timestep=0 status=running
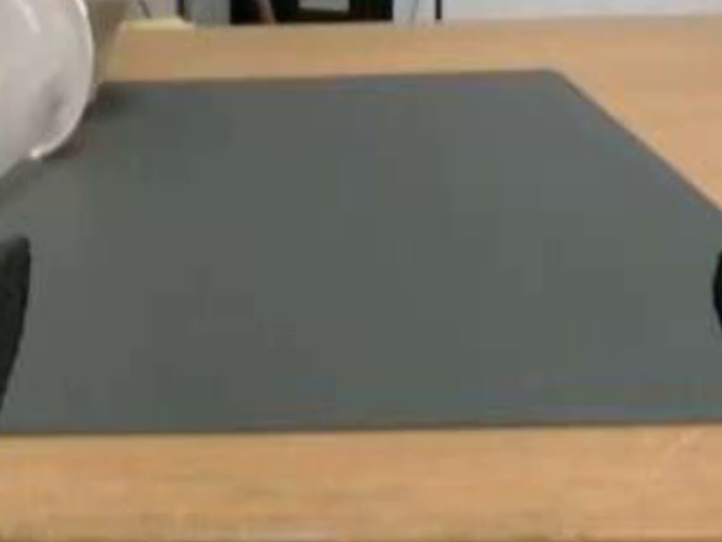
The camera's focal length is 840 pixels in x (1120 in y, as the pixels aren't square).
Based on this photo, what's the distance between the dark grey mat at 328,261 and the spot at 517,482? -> 0.118m or so.
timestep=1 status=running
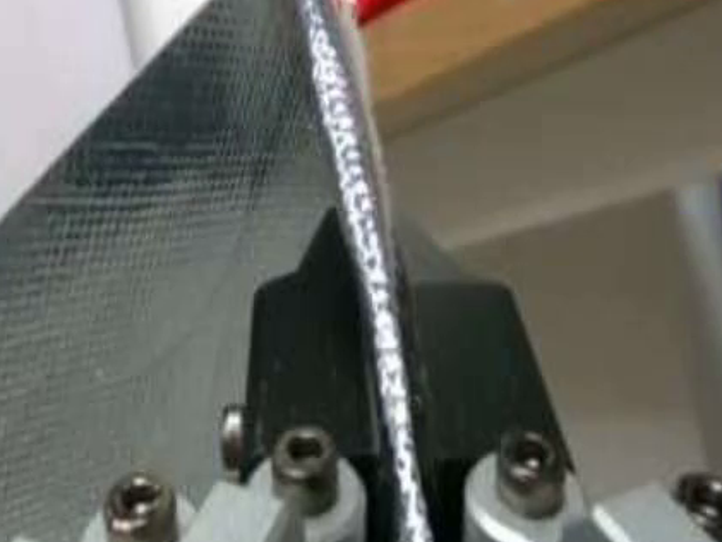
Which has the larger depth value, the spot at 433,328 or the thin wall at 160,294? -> The more distant is the thin wall at 160,294.
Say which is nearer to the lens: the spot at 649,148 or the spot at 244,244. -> The spot at 244,244 is closer.
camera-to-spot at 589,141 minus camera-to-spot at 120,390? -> Depth difference is 0.128m.
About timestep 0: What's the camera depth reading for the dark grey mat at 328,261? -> About 0.291m.
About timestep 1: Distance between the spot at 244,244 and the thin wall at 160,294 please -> Around 0.019m.
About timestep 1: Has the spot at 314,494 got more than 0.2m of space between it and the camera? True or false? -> False
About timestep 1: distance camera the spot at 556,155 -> Its depth is about 0.308m.
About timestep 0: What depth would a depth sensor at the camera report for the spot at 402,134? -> It's 0.432m away.
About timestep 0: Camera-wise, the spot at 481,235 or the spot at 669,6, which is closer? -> Pretty sure it's the spot at 481,235.
